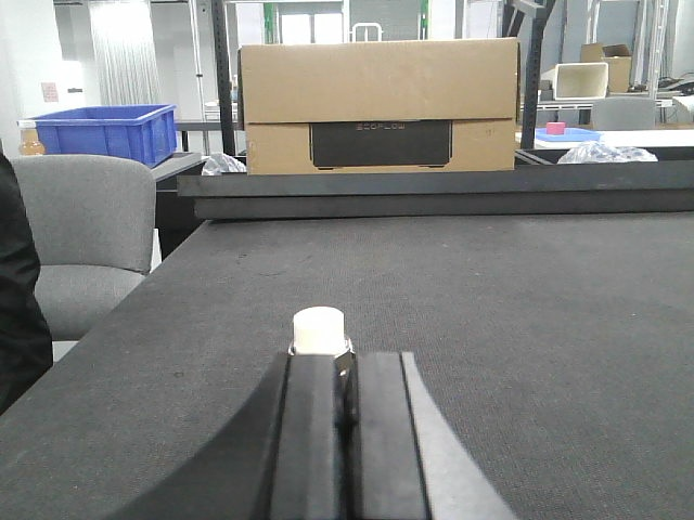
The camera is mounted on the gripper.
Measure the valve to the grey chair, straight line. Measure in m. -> 0.919
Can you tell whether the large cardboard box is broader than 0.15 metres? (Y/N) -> Y
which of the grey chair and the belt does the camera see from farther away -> grey chair
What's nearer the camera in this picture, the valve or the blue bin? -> valve
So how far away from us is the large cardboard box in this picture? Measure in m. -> 0.872
